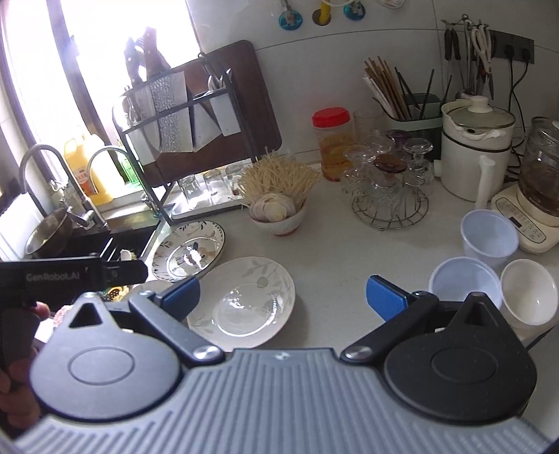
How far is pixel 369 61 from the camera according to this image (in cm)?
54.6

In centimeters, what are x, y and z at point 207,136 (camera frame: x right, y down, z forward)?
(-17.4, -17.7, 55.2)

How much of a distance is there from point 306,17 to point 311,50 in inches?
3.55

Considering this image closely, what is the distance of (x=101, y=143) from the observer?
2.620ft

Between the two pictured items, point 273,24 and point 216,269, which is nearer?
point 216,269

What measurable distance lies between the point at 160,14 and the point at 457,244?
903 mm

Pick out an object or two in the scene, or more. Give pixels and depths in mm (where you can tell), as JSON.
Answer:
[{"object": "white bowl", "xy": [527, 290]}, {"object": "leaf-pattern plate", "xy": [244, 300], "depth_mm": 422}]

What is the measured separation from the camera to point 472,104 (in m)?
0.394

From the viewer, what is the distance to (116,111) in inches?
18.76

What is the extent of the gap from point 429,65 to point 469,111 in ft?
0.734

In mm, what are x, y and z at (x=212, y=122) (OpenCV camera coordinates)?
(-157, -202, 533)

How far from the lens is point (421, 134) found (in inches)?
21.47

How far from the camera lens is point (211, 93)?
0.474 metres

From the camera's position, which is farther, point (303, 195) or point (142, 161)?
point (142, 161)

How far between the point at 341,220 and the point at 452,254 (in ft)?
0.783

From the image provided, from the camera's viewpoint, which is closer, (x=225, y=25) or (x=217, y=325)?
(x=217, y=325)

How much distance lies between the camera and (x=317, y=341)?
340mm

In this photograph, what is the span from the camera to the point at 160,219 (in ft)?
2.379
